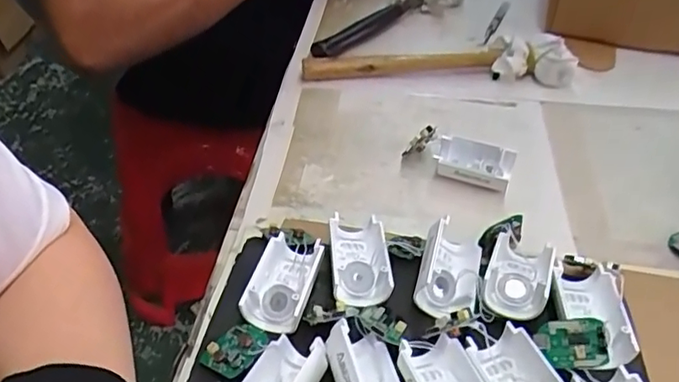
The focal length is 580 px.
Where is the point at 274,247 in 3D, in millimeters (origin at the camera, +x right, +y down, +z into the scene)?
(-40, 35, 355)

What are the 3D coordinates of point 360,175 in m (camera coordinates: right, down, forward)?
(0.017, -0.013, 0.462)

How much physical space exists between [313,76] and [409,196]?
17.4 centimetres

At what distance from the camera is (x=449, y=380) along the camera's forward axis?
0.991 feet

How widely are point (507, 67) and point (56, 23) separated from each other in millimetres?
495

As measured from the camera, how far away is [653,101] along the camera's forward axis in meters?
0.541

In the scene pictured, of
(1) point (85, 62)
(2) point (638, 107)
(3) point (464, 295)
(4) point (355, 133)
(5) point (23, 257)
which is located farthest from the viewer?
(1) point (85, 62)

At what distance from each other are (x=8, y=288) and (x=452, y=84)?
1.335 ft

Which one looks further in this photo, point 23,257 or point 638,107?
point 638,107

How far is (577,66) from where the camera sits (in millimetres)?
550

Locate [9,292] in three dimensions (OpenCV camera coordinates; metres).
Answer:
(-0.164, 0.051, 0.286)

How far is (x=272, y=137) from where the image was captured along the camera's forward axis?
19.88 inches

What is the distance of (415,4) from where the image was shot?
2.133 feet

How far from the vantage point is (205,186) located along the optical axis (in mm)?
1445

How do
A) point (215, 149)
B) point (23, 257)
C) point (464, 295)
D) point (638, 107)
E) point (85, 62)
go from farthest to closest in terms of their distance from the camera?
point (215, 149), point (85, 62), point (638, 107), point (464, 295), point (23, 257)

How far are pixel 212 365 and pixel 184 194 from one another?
3.904ft

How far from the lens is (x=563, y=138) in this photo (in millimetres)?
509

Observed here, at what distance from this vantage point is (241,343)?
1.027ft

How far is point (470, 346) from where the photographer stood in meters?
0.303

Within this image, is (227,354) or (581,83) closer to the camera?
(227,354)

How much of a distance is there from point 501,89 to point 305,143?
0.649 feet

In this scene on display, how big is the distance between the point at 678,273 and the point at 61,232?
383 millimetres

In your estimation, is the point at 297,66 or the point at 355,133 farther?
the point at 297,66
